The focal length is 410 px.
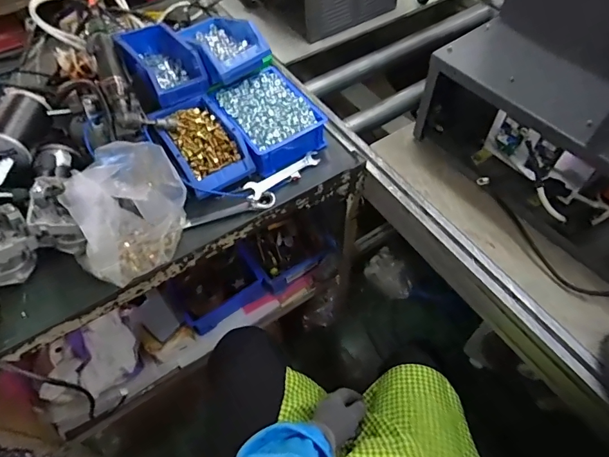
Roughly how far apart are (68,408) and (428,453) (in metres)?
0.771

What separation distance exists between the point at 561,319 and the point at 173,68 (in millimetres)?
786

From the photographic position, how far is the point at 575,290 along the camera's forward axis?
1.942ft

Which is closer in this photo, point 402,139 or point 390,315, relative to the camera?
point 402,139

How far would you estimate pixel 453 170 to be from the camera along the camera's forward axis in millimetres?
746

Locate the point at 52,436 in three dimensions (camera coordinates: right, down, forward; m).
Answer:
(-0.535, 0.444, 0.871)

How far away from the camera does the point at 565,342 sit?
0.559 m

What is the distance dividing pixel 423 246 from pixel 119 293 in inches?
19.86

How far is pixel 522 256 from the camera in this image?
63.9cm

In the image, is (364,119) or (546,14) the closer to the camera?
(546,14)

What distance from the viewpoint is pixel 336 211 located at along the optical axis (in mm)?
1057

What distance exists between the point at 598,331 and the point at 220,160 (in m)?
0.633

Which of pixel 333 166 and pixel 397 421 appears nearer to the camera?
pixel 397 421

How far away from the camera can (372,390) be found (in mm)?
779

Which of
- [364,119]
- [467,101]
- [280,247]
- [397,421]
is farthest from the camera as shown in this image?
[280,247]

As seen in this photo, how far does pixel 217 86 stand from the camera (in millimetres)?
788

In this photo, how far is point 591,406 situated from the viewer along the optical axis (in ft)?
1.746

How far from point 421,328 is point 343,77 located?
79.7cm

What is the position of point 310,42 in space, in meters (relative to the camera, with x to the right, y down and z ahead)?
(0.016, -0.446, 0.996)

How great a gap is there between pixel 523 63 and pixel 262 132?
1.452ft

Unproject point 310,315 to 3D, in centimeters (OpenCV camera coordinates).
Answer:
(2.1, 27.9, 129.5)

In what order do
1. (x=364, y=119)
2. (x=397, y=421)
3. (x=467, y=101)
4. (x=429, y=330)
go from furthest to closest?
(x=429, y=330)
(x=364, y=119)
(x=467, y=101)
(x=397, y=421)

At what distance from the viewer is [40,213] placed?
0.609 metres
